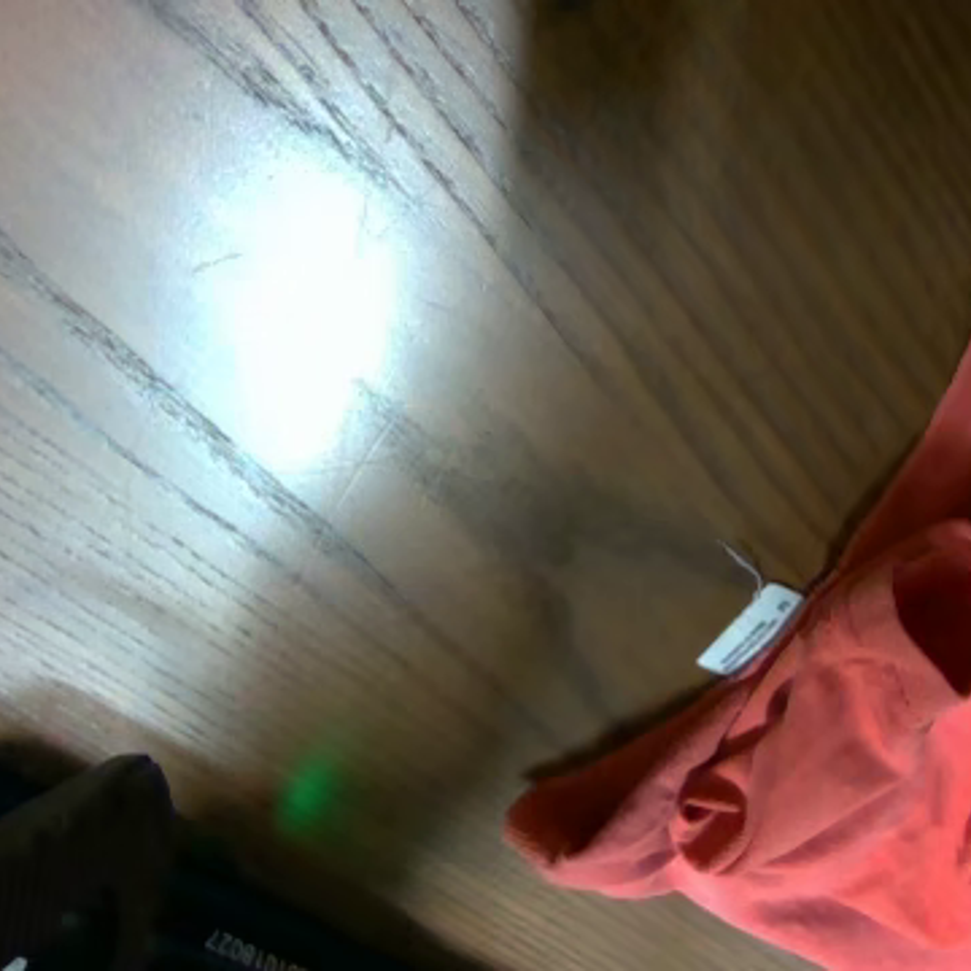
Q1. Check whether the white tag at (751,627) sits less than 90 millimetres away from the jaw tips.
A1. Nope

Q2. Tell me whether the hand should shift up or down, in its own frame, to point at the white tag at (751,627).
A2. Down

